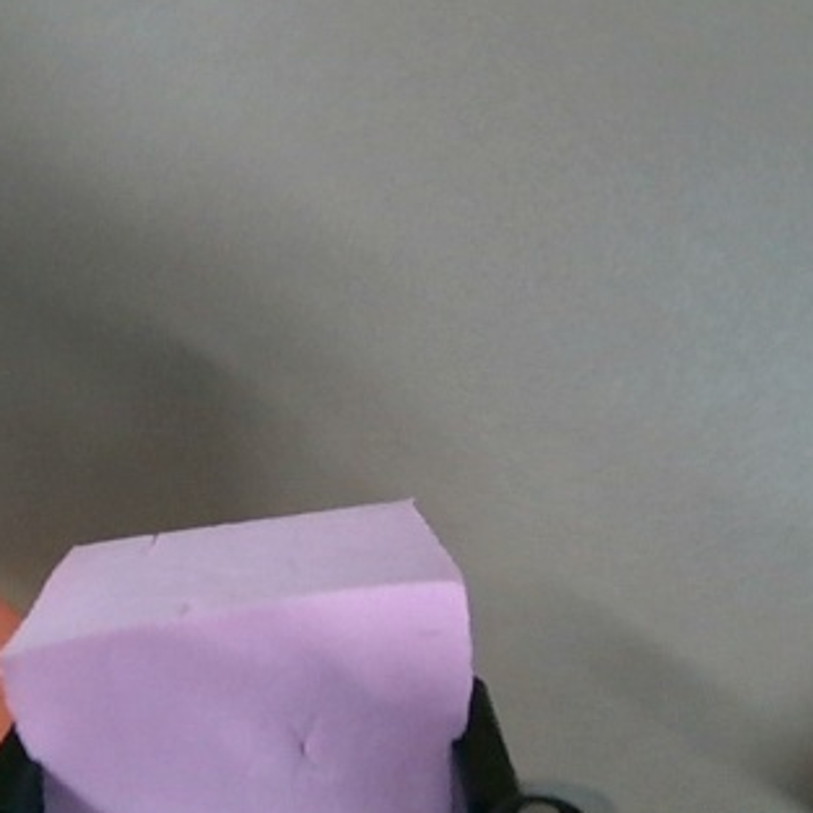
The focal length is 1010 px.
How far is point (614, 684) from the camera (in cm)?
27.5
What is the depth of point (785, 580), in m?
0.267
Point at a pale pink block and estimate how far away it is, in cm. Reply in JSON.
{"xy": [237, 697], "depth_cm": 12.6}
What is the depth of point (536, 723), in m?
0.278
